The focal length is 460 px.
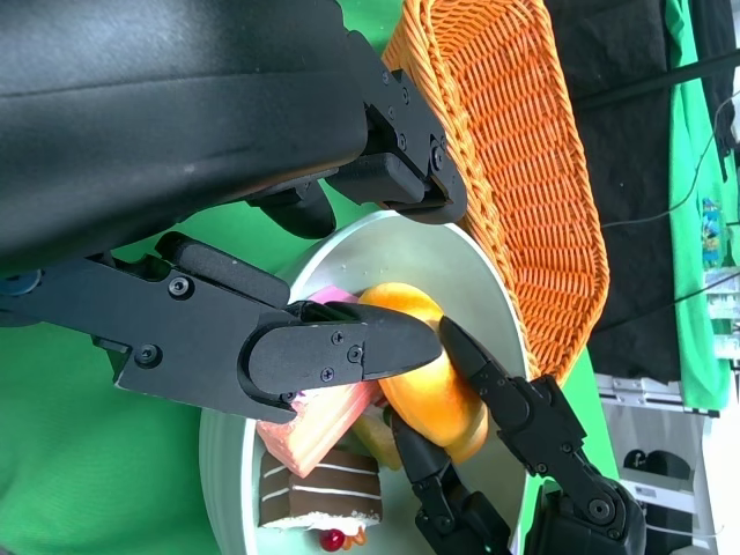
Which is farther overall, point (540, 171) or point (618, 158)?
point (618, 158)

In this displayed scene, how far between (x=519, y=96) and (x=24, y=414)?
15.89 inches

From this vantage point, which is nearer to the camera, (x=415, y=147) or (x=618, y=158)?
(x=415, y=147)

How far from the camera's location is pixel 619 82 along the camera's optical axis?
2.512 feet

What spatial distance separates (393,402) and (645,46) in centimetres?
78.5

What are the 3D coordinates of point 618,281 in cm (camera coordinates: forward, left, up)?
(91.3, -48.8, -0.4)

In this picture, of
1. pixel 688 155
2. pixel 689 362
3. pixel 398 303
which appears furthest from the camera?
pixel 689 362

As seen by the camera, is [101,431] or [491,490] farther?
[491,490]

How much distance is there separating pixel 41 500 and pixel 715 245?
3.548ft

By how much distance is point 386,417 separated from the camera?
0.832ft

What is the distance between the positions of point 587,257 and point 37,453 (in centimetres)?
42.7

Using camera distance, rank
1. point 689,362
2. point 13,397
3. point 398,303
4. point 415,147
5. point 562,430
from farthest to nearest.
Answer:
point 689,362
point 398,303
point 562,430
point 13,397
point 415,147

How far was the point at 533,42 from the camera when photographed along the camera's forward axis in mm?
372

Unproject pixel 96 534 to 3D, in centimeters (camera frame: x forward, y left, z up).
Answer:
(19.0, 12.0, -10.9)

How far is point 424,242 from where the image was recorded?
0.844 ft

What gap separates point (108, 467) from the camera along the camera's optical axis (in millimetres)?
195

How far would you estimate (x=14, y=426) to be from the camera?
0.569 feet

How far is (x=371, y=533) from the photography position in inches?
10.45

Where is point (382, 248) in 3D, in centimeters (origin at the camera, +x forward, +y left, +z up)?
(25.5, -0.2, 1.8)

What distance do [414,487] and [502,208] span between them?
0.288 metres

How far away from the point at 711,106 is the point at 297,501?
3.422ft

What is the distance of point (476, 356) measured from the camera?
23.7 cm

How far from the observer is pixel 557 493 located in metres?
0.223
